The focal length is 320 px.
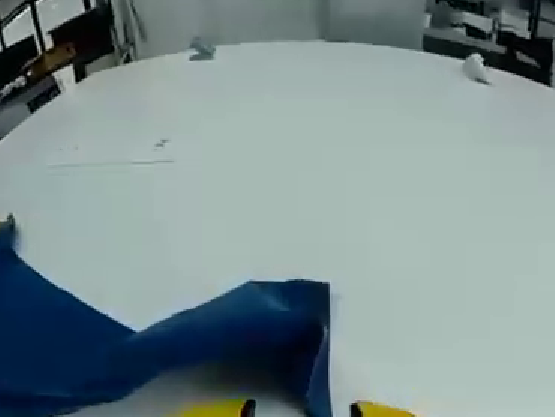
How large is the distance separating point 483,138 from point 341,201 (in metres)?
0.22

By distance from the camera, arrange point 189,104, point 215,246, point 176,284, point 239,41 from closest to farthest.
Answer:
point 176,284
point 215,246
point 189,104
point 239,41

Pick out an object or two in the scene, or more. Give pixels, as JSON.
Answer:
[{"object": "blue sleeve", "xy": [140, 341]}]

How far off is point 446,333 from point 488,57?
6.188 feet

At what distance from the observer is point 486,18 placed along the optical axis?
4.866 ft

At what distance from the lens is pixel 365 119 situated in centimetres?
34.9

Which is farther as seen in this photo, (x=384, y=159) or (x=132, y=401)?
(x=384, y=159)

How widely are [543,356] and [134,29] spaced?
9.122 ft

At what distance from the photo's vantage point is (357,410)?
0.08 m

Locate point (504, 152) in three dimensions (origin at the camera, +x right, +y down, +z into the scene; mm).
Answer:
(255, -75, 291)

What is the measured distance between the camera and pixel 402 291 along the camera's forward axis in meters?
0.17

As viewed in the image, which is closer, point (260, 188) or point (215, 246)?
point (215, 246)

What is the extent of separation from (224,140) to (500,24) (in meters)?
2.14

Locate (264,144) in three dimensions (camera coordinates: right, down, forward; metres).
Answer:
(-0.013, -0.064, 0.315)

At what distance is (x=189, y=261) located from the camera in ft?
0.67

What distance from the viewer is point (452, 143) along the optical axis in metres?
0.30

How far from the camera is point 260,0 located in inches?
82.19

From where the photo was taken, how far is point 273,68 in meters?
0.55
